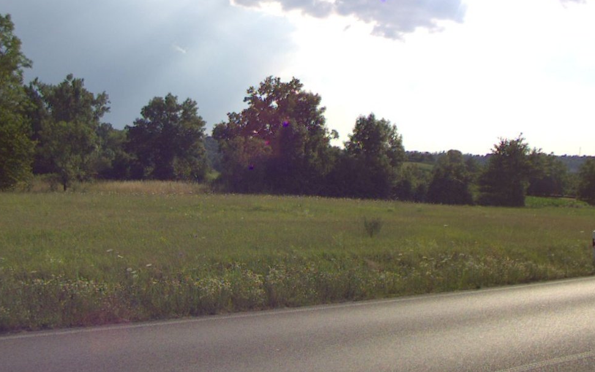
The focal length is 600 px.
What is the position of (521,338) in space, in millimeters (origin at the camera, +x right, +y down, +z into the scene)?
(2586, 1722, 7445)

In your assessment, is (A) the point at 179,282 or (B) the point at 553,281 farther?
(B) the point at 553,281

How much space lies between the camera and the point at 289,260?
1159 centimetres

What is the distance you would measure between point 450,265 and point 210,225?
5.70 metres

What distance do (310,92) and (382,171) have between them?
1177cm

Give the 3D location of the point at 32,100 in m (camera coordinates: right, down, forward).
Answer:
(-21.22, -6.63, 46.05)

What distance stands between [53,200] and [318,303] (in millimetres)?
12202

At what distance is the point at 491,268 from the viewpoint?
1417 cm

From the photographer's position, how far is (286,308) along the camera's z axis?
8946 mm

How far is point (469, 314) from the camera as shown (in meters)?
9.03

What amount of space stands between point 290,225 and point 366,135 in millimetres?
53432

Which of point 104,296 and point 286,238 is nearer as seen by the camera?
point 104,296

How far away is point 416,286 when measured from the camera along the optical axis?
11787 mm

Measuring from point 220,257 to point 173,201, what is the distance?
35.1ft

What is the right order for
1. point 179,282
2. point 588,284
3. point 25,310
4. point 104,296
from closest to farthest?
point 25,310
point 104,296
point 179,282
point 588,284

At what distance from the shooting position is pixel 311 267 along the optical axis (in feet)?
37.5

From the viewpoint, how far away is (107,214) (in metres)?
15.9

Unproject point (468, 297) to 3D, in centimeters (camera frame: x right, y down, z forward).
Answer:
(285, 182, 1066)

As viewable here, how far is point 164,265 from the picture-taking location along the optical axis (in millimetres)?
9778

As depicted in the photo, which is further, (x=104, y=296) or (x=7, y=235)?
(x=7, y=235)

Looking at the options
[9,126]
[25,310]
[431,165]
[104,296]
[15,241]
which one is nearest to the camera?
[25,310]

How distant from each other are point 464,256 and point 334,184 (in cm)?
4936

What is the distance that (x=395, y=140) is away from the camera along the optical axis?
75.2 metres
